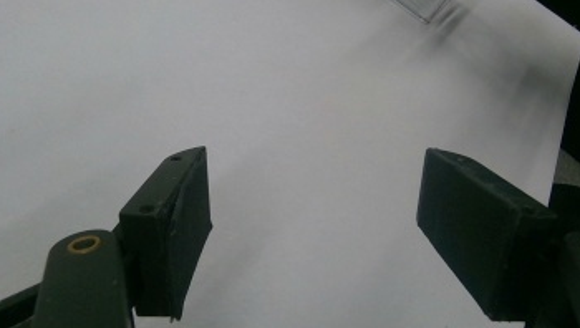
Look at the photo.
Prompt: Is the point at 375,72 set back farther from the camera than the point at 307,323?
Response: yes

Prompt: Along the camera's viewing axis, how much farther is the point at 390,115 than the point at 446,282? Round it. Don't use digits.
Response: six centimetres

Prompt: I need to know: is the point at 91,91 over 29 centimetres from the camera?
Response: no

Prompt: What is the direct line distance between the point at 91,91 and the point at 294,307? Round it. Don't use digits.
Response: fourteen centimetres

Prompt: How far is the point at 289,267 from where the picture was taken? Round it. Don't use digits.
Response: sixteen centimetres

